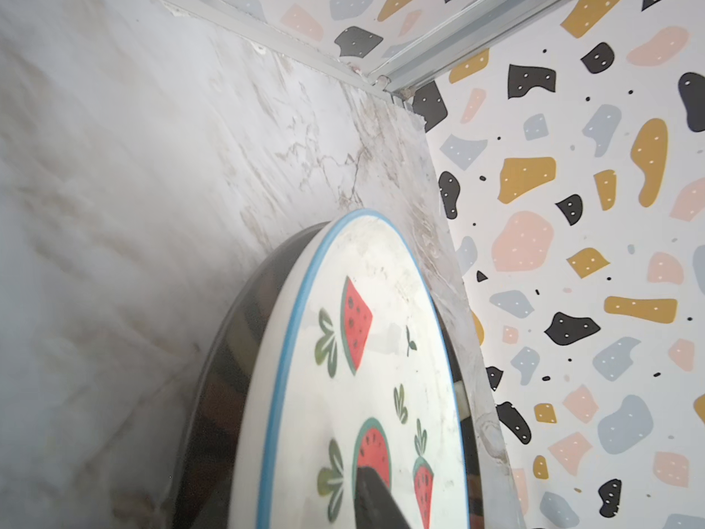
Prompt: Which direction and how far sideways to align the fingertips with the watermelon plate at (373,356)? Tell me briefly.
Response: About 3.2 centimetres right, I think.

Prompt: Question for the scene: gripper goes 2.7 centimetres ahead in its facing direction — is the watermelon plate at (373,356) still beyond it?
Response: yes

